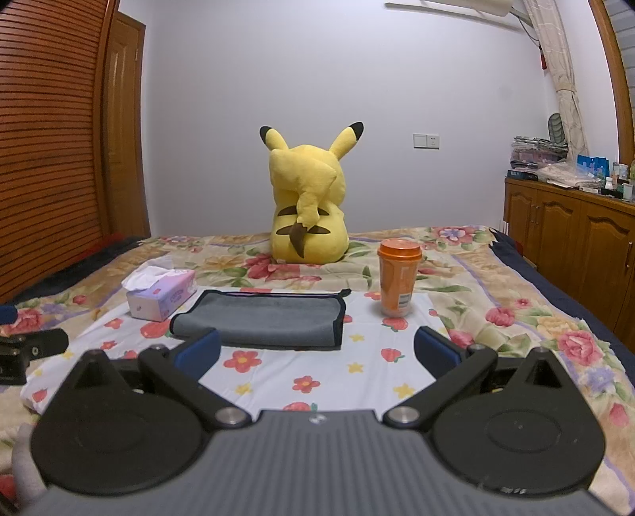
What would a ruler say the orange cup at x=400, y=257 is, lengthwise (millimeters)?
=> My estimate is 146 mm.
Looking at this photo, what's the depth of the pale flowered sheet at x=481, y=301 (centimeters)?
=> The depth is 60.2 cm.
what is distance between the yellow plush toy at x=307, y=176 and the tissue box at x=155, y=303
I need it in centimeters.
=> Best guess: 51.0 cm.
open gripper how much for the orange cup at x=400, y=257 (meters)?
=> About 0.065 m, judging by the image.
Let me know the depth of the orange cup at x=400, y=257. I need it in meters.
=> It's about 0.493 m away.
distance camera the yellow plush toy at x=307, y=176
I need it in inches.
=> The yellow plush toy at x=307, y=176 sits about 30.9 in away.
